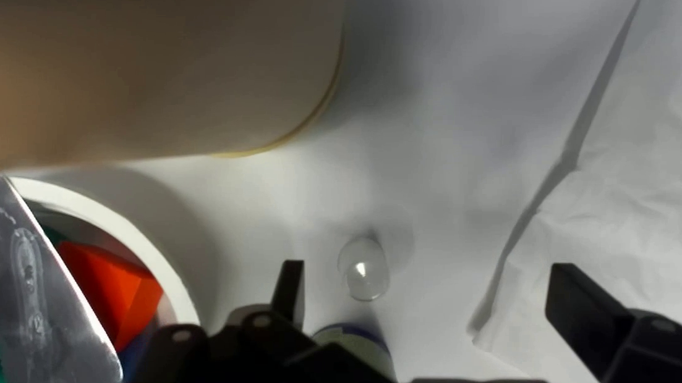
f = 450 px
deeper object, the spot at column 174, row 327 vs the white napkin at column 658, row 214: white napkin at column 658, row 214
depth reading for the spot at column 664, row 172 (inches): 9.1
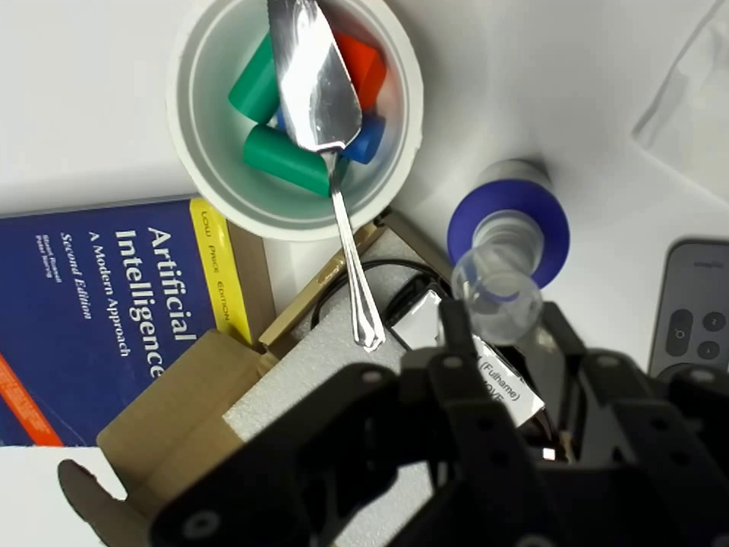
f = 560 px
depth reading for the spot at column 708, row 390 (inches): 4.4
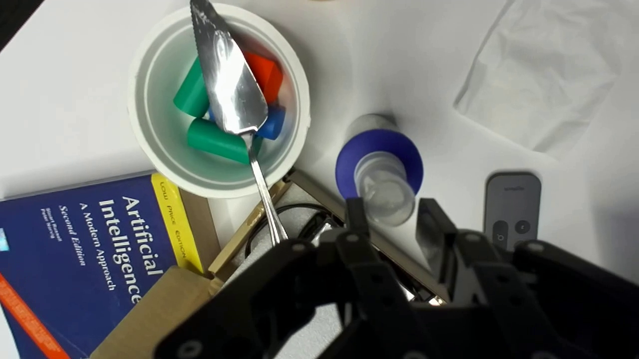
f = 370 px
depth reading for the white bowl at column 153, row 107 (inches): 12.5
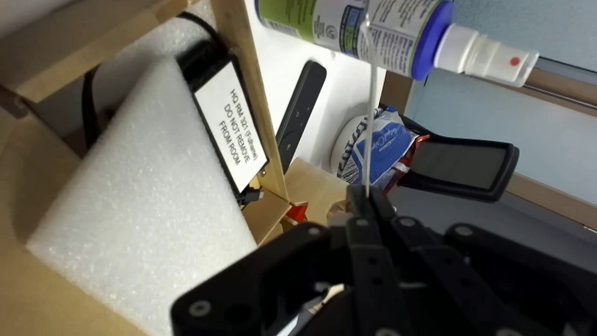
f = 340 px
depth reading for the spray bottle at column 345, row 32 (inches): 9.0
